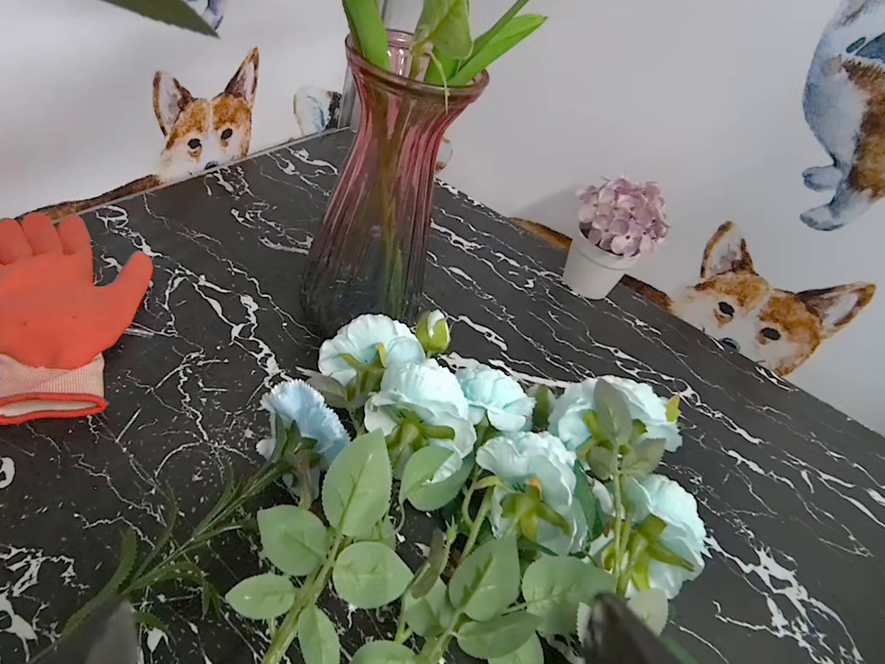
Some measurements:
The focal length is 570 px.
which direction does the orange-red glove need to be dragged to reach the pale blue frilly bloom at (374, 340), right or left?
right
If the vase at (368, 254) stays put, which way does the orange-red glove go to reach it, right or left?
right
